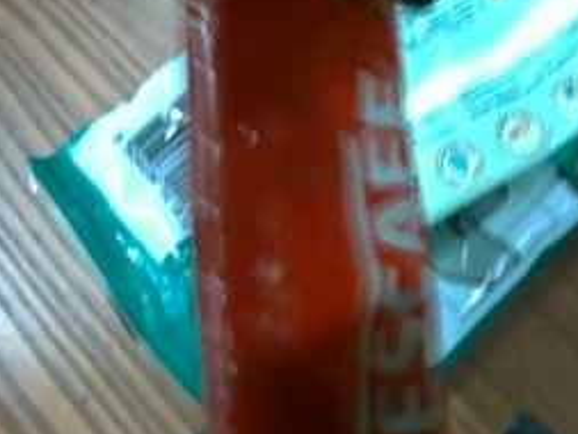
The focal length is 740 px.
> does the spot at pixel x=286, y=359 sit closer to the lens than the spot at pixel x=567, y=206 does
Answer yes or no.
Yes
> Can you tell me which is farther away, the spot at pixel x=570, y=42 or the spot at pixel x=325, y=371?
spot at pixel x=570, y=42
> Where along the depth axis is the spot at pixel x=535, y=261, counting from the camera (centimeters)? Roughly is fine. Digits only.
21
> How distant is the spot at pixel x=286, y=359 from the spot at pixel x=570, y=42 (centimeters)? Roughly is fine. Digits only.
16
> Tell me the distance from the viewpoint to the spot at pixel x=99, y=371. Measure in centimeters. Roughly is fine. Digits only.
25
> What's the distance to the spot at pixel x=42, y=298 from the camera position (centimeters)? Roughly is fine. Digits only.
26
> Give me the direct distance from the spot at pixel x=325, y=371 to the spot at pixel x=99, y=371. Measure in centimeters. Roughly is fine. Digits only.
20
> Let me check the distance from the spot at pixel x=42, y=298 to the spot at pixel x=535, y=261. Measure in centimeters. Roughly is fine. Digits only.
16
